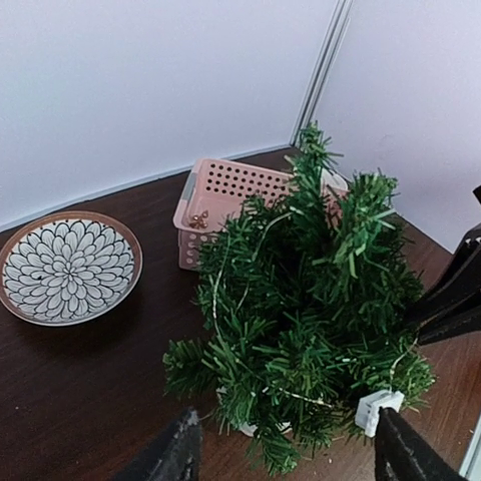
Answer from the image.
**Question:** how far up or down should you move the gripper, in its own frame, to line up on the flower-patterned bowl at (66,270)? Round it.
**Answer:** 4 inches down

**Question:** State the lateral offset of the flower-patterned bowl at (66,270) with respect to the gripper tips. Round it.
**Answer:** 12 inches left

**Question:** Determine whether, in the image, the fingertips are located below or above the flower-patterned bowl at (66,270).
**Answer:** below

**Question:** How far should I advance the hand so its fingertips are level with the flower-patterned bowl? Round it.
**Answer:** 11 inches

